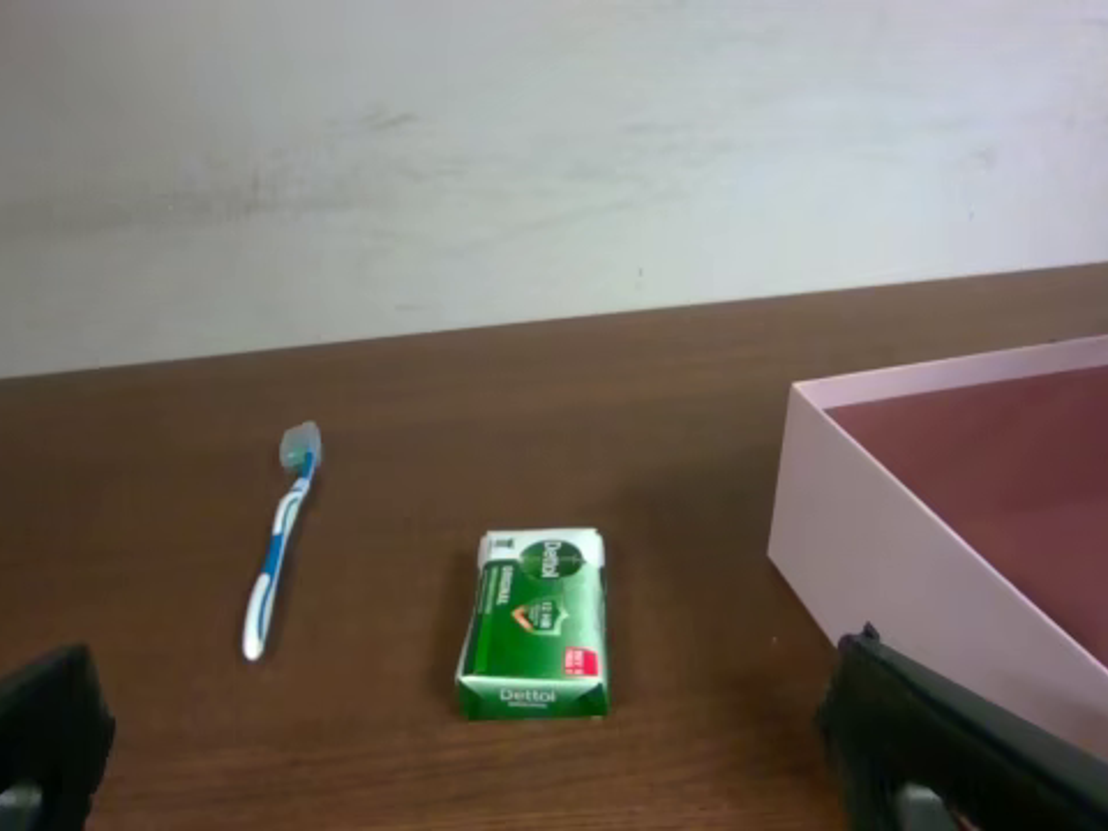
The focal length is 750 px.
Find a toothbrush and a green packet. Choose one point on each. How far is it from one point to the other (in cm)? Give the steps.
Toothbrush: pixel (301, 451), depth ≈ 46.2 cm
Green packet: pixel (532, 665), depth ≈ 27.9 cm
Difference in the image plane ≈ 14.6 cm
Depth difference = 46.2 - 27.9 = 18.3 cm
Total distance = √(difference in the image plane² + depth difference²) = √(14.6² + 18.3²) = 23.4 cm
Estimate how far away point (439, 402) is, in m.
0.52
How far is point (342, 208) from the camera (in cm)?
57.6
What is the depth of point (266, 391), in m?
0.57
